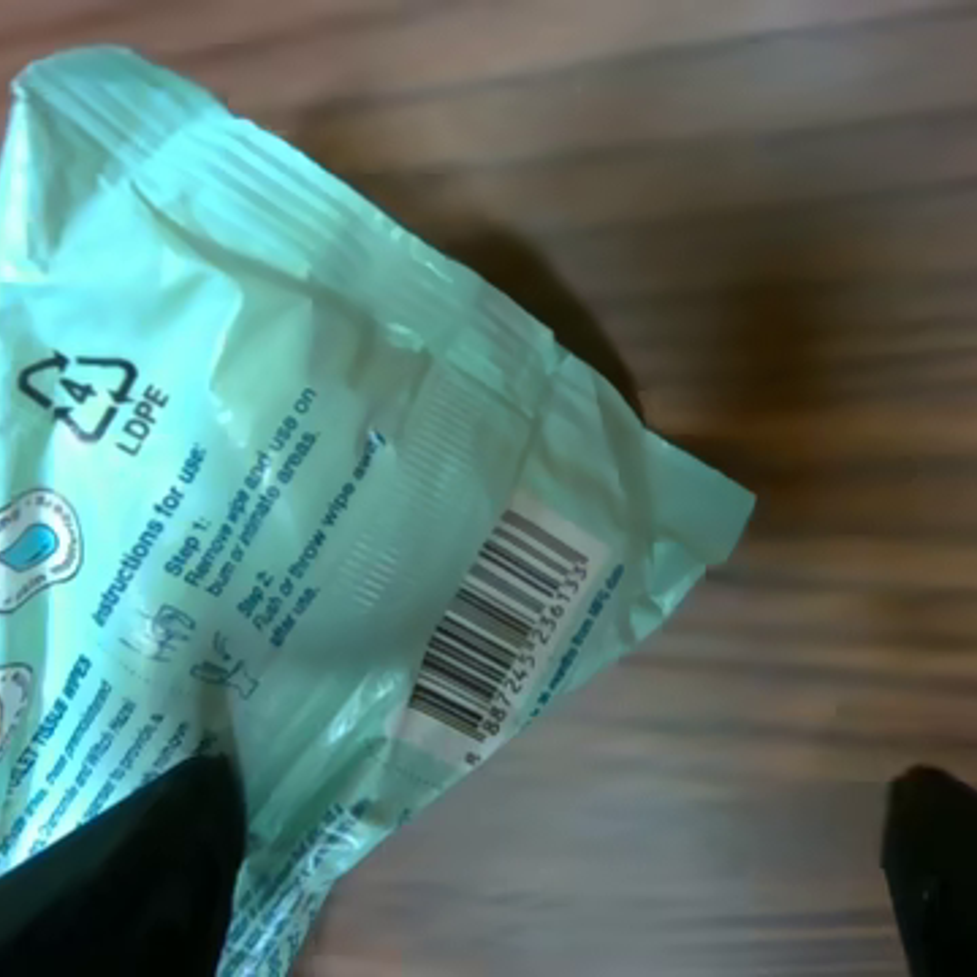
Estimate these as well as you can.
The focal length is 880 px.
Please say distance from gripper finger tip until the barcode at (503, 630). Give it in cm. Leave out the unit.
2.1

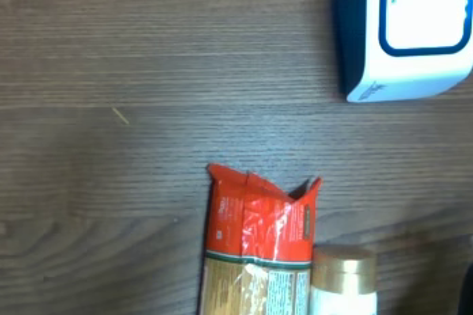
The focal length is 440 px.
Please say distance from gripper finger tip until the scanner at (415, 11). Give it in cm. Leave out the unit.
29.3

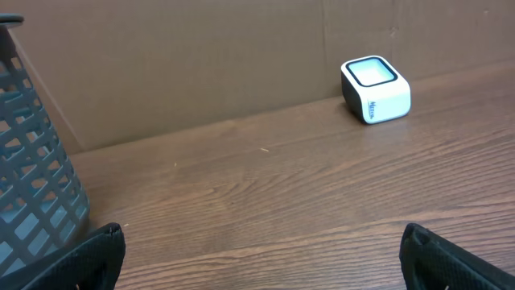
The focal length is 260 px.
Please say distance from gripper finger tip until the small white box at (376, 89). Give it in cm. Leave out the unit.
43.6

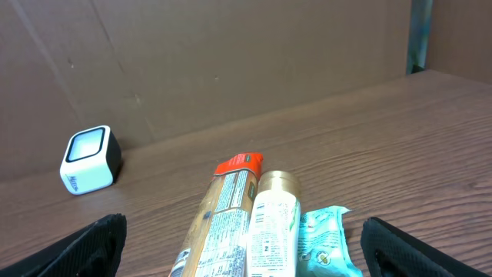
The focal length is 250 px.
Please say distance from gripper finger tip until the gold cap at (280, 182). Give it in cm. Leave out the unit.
17.3

